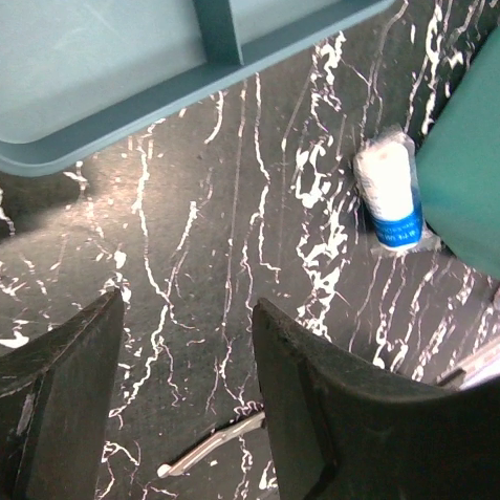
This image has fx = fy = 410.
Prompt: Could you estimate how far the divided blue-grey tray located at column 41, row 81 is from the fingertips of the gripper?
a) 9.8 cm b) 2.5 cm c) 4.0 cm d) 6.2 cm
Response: a)

